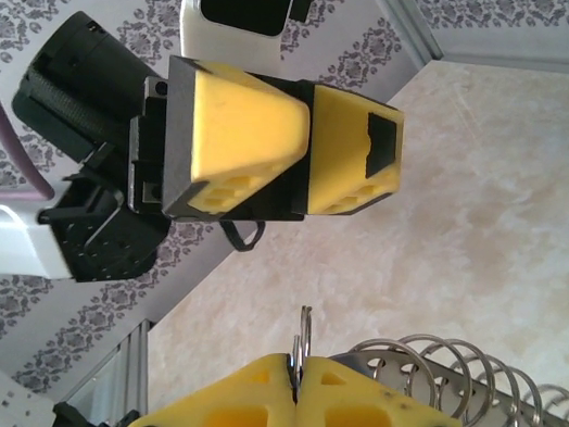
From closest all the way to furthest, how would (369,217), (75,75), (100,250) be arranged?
(75,75) < (100,250) < (369,217)

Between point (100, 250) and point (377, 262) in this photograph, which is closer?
point (100, 250)

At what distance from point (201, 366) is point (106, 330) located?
29.9 centimetres

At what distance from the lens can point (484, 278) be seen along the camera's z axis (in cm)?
39.0

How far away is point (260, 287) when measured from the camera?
0.64 meters

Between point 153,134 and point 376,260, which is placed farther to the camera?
point 376,260

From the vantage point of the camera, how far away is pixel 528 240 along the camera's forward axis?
1.266ft

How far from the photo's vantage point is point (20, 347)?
77.3 centimetres

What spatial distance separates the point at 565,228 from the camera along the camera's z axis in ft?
1.21

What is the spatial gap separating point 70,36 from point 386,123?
17.6 centimetres

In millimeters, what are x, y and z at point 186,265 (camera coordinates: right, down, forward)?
(-183, 98, 804)

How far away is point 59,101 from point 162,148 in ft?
0.27

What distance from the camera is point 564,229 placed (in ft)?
1.21

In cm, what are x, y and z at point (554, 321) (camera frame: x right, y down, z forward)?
(21.1, 8.4, 32.5)

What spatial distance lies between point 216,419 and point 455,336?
1.152 ft

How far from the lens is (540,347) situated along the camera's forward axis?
1.049 feet

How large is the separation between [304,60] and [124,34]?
28.9cm

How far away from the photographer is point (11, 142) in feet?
0.73

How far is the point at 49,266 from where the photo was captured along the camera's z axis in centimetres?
28.2

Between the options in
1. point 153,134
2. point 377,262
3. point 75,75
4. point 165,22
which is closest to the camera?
point 153,134

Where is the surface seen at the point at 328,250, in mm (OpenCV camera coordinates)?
(60, 50, 580)

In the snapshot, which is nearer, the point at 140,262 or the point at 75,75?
the point at 75,75

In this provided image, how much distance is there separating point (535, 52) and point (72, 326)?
87.1 cm
